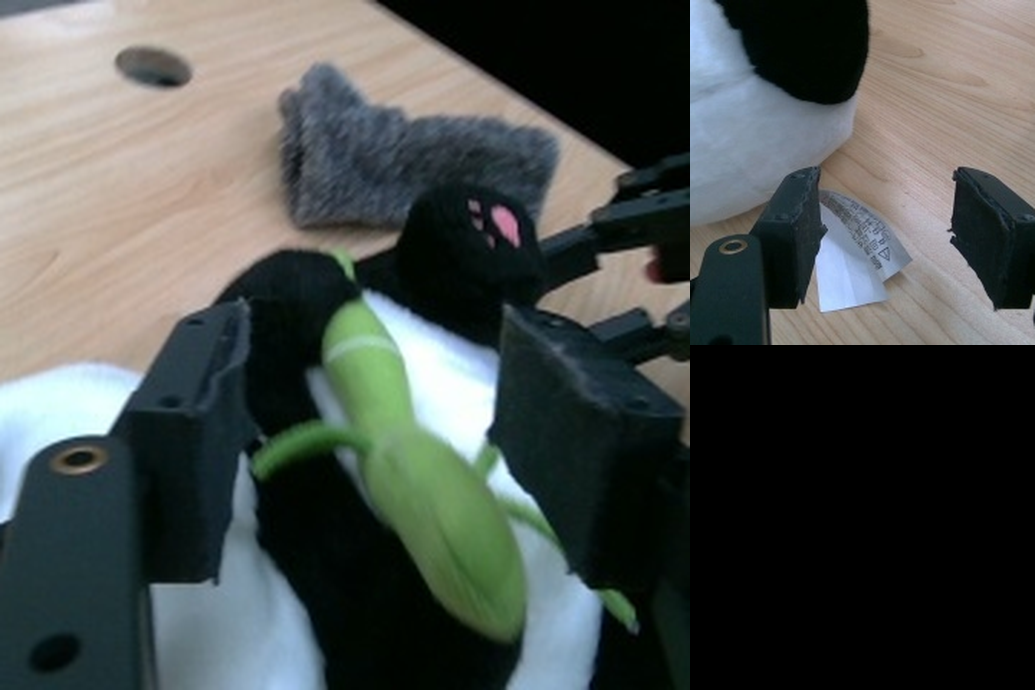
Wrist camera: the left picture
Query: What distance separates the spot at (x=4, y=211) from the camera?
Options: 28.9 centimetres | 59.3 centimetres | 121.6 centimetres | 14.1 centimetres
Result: 28.9 centimetres
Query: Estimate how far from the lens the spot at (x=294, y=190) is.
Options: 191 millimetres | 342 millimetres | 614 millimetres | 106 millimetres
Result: 342 millimetres
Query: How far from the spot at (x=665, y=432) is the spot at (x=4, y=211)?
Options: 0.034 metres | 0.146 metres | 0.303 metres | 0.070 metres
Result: 0.303 metres
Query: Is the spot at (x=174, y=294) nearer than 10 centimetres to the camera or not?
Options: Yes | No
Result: No
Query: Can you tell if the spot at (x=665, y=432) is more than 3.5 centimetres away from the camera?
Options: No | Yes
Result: Yes
